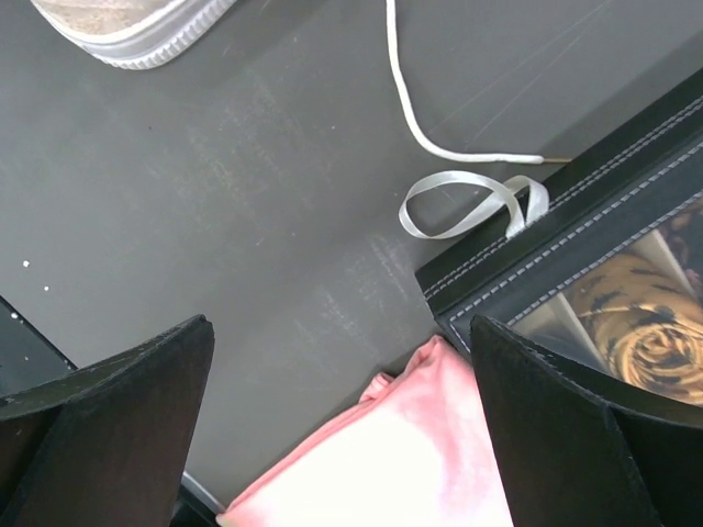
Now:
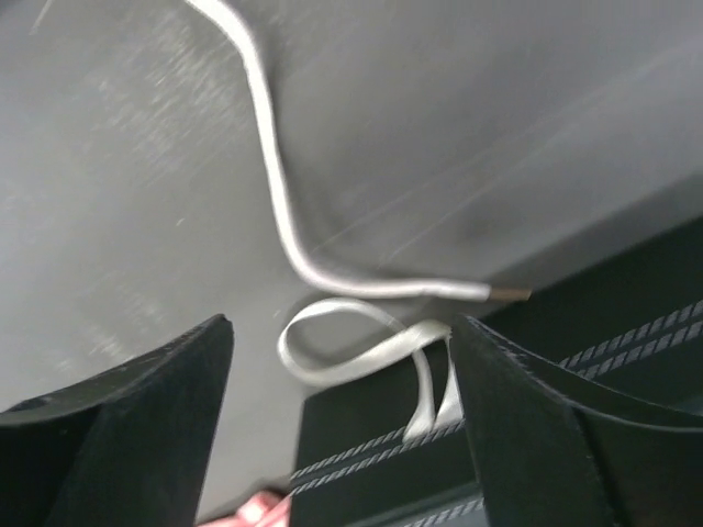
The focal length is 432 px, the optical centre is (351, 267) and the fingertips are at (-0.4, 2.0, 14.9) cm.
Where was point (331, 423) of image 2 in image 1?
[444, 264]
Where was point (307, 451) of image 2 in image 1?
[429, 281]
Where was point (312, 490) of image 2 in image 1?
[444, 288]
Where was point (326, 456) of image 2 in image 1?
[448, 272]
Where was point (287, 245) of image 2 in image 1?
[411, 128]
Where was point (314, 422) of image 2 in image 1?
[430, 271]
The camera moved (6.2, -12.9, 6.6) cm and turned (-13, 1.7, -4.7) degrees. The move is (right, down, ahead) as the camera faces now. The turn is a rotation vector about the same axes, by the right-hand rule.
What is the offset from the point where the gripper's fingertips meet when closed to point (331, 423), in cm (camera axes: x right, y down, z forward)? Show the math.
In image 1: (444, 264)
Lens distortion: small
Without the rotation = (444, 264) rotated by (13, -1.7, 4.7) degrees = (437, 172)
Shift in y = 172 - 423 = -251 px
Pixels from centre = 172 - 267 = -95 px
Depth = (focal length × move down - pixels from centre × move ahead) / shift = (432 × (-12.9) - (-95) × 6.6) / (-251) = (-5572.8 - (-627)) / (-251) = -4945.8 / (-251) = 19.7 cm
Right of the camera = (x - centre x) × depth / focal length = (331 - 351) × 19.7 / 432 = -0.9 cm
Down from the camera = (y - centre y) × depth / focal length = (423 - 267) × 19.7 / 432 = 7.1 cm
From the fingertips = (right, down, depth) - fingertips = (-0.9, 7.1, 19.7) - (-0.4, 2.0, 14.9) = (-0.5, 5.1, 4.8) cm
Would the fingertips close on that exact spot? no
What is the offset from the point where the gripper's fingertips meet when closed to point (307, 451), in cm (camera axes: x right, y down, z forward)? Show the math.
In image 1: (429, 281)
Lens distortion: small
Without the rotation = (429, 281) rotated by (13, -1.7, 4.7) degrees = (420, 188)
Shift in y = 188 - 451 = -263 px
Pixels from centre = 188 - 267 = -79 px
Depth = (focal length × move down - pixels from centre × move ahead) / shift = (432 × (-12.9) - (-79) × 6.6) / (-263) = (-5572.8 - (-521.4)) / (-263) = -5051.4 / (-263) = 19.2 cm
Right of the camera = (x - centre x) × depth / focal length = (307 - 351) × 19.2 / 432 = -2.0 cm
Down from the camera = (y - centre y) × depth / focal length = (451 - 267) × 19.2 / 432 = 8.2 cm
From the fingertips = (right, down, depth) - fingertips = (-2.0, 8.2, 19.2) - (-0.4, 2.0, 14.9) = (-1.6, 6.2, 4.3) cm
Would the fingertips close on that exact spot? no
